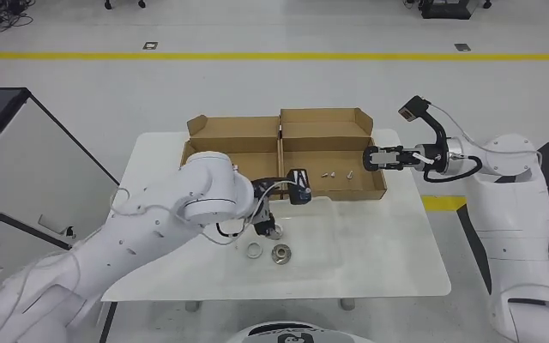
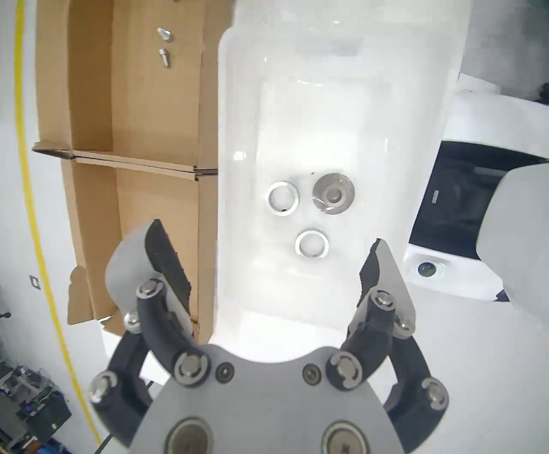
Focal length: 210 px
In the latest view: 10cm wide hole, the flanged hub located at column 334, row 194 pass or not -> yes
